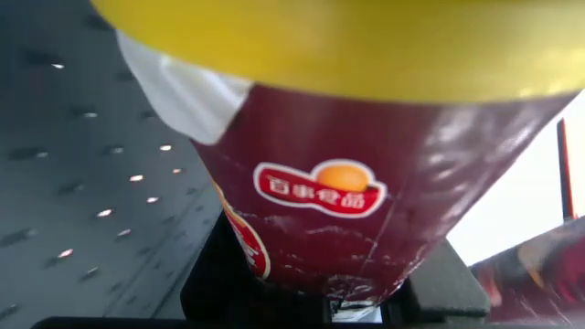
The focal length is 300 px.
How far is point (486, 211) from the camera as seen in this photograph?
0.295 metres

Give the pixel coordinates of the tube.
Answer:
(366, 184)

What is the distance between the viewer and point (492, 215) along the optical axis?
29.1 centimetres

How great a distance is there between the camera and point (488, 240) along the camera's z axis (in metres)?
0.275

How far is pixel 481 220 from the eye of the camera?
288 millimetres

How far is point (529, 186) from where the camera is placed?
31.6 centimetres
